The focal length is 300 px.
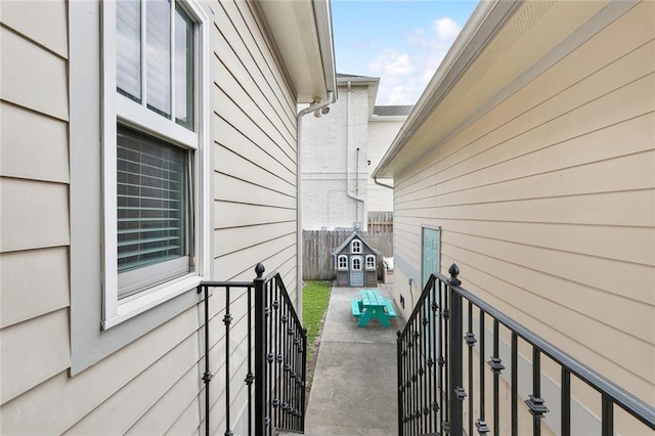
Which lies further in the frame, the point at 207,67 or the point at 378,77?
the point at 378,77

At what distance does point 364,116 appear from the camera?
432 inches

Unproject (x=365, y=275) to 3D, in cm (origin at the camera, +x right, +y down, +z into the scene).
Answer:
(116, 175, 920)

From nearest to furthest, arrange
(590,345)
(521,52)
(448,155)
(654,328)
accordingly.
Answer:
(654,328) < (590,345) < (521,52) < (448,155)

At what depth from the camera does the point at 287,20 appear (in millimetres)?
2617

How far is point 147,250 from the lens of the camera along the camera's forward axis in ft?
4.06

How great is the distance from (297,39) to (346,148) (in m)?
8.28

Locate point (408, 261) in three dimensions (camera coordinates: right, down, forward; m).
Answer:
(1.63, 0.87, 6.09)

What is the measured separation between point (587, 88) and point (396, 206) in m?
5.93

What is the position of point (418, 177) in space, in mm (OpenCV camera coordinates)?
(1602, -715, 5379)

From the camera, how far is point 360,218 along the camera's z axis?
1117cm

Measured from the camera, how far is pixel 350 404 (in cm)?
344

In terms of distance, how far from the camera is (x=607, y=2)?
4.81ft

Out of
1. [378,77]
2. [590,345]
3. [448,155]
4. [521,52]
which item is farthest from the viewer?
[378,77]

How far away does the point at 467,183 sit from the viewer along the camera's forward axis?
3227 millimetres

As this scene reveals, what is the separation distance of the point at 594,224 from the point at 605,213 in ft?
0.30

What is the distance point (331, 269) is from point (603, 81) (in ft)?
29.9

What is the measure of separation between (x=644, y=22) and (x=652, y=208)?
2.70ft

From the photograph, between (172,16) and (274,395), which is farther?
(274,395)

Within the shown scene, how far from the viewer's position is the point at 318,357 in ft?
14.9

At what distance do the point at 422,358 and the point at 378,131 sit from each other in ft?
40.9

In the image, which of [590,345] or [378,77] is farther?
[378,77]

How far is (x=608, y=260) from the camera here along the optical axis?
153 centimetres
